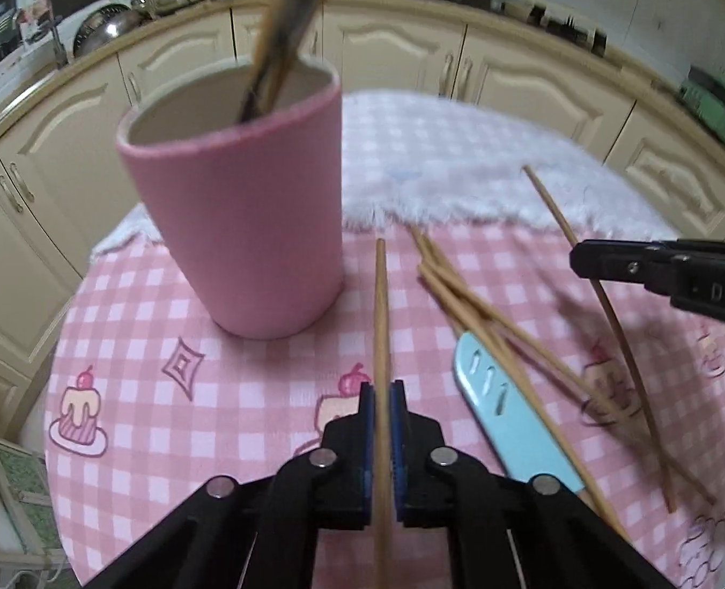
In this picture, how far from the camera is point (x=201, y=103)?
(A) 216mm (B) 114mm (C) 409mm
B
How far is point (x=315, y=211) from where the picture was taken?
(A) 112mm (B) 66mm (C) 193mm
A
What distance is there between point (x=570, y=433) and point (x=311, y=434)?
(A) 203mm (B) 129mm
B
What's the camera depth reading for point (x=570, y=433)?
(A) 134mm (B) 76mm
A
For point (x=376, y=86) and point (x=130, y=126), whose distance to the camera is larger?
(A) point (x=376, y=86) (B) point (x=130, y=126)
A
